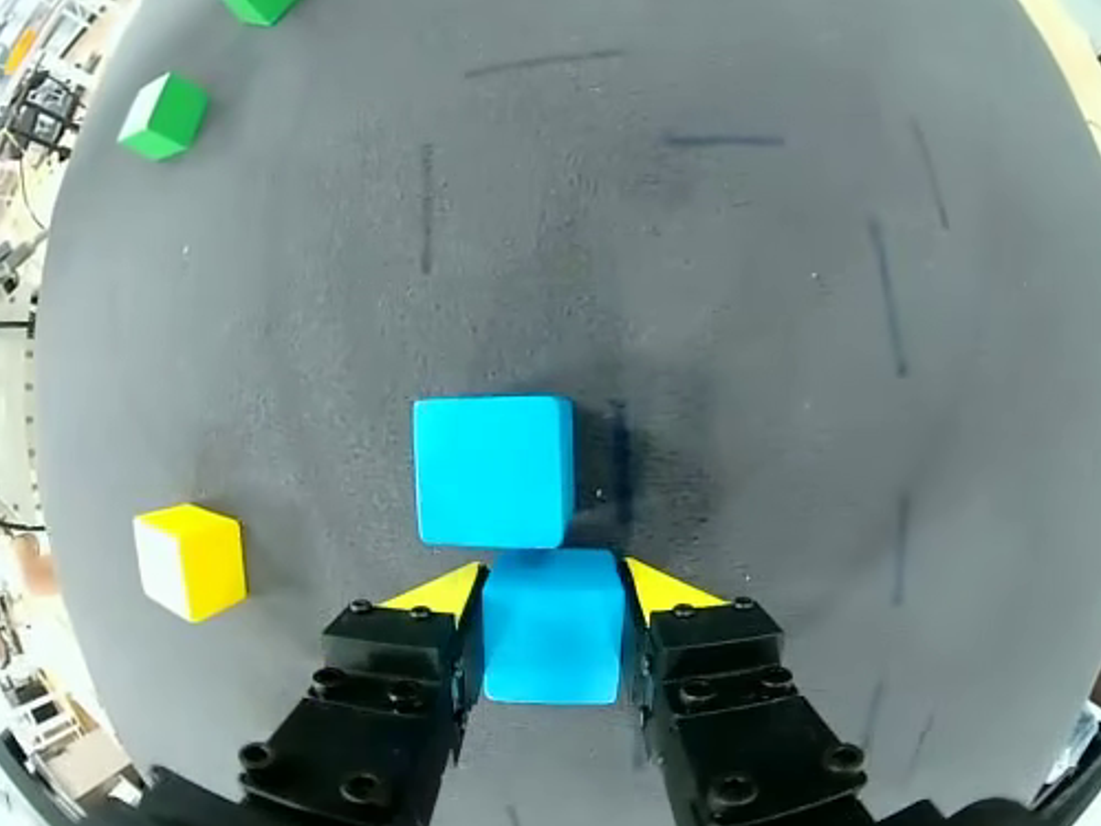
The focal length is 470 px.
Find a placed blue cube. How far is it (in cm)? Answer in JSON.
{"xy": [494, 470], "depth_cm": 8.8}
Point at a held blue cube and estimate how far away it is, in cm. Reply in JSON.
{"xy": [553, 631], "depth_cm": 8.5}
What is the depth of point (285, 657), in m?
0.13
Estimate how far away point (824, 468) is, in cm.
10.9
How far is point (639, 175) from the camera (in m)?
0.11
